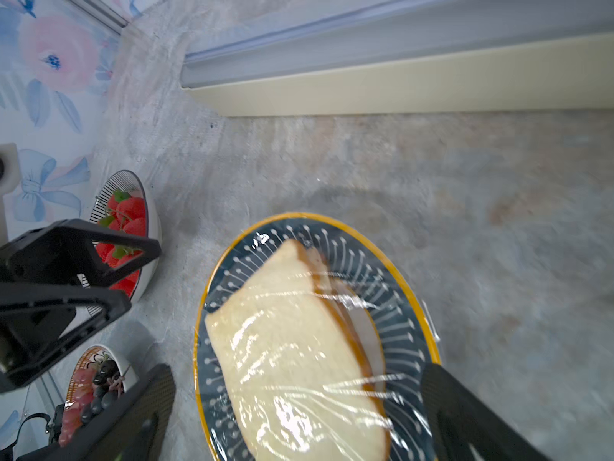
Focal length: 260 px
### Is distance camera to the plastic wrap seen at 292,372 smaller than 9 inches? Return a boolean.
true

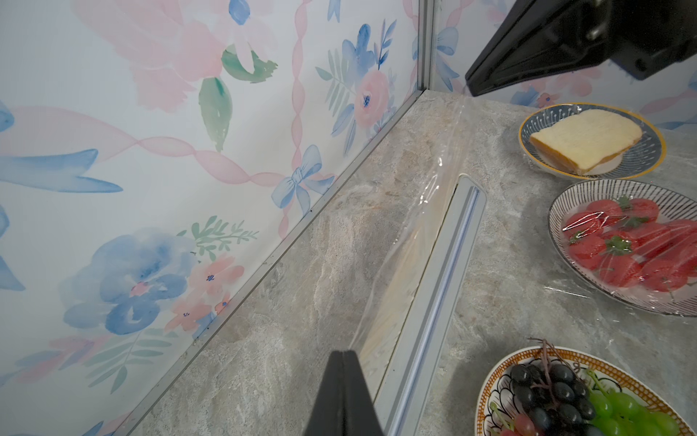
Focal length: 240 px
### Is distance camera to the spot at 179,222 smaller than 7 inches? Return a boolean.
false

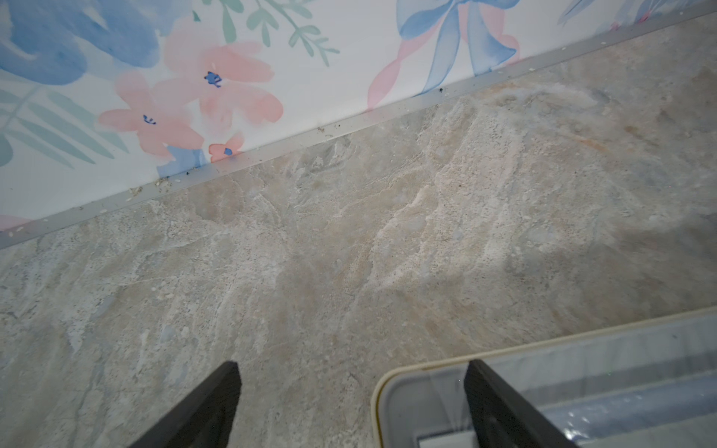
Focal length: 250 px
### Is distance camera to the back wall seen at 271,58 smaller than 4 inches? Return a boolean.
false

